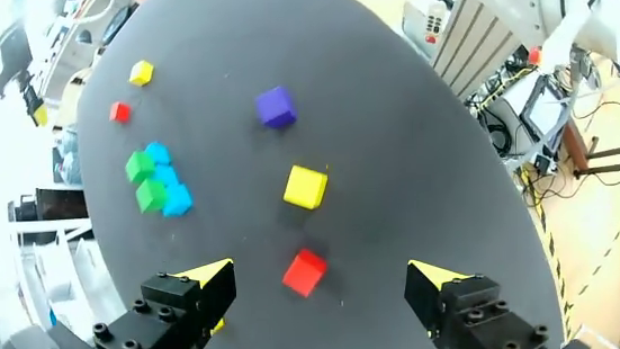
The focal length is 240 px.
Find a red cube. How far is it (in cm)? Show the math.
Location: (304, 273)
Opposite edges: (290, 263), (319, 281)
Span in the image = √((319 − 290)² + (281 − 263)²) = 34 px
True span ≈ 3.3 cm
Depth = focal length × true span / span in the image = 240 × 3.3 / 34 = 23.3 cm
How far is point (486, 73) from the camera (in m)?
0.436
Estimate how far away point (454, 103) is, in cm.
21.9
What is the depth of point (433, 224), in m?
0.219
